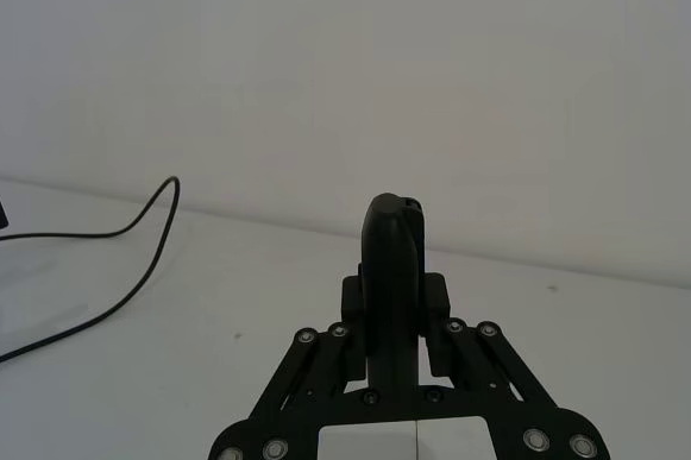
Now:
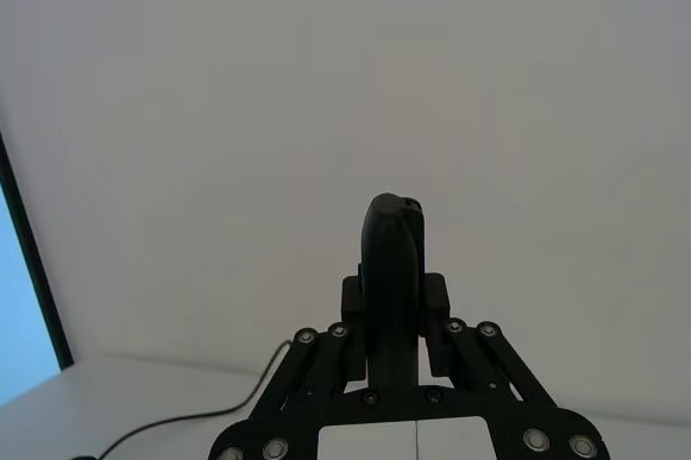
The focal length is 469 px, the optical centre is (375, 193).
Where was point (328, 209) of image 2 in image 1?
[236, 26]
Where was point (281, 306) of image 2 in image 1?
[174, 132]
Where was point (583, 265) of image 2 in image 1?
[488, 117]
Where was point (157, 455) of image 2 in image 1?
[24, 266]
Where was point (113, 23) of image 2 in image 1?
out of view
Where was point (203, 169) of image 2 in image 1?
out of view
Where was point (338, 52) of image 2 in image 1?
out of view
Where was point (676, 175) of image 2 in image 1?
[592, 34]
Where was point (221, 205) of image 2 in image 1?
[108, 5]
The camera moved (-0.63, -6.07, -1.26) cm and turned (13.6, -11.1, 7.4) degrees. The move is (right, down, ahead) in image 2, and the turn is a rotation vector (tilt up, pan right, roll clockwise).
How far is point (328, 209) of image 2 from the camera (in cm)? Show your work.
Same point in image 1: (236, 26)
Lens distortion: small
Without the rotation = (236, 26) rotated by (-13.6, 11.1, -7.4) degrees = (323, 159)
Disparity in y = 159 - 209 = -50 px
Pixels from centre = 159 - 193 = -34 px
Depth = (focal length · move down - pixels from centre · move ahead) / disparity = (469 · (-6.07) - (-34) · (-1.26)) / (-50) = (-2846.83 - 42.84) / (-50) = -2889.67 / (-50) = 57.8 cm
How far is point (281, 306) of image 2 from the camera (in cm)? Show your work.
Same point in image 1: (174, 132)
Lens distortion: small
Without the rotation = (174, 132) rotated by (-13.6, 11.1, -7.4) degrees = (275, 263)
Disparity in y = 263 - 306 = -43 px
Pixels from centre = 263 - 193 = 70 px
Depth = (focal length · move down - pixels from centre · move ahead) / disparity = (469 · (-6.07) - 70 · (-1.26)) / (-43) = (-2846.83 - (-88.2)) / (-43) = -2758.63 / (-43) = 64.2 cm
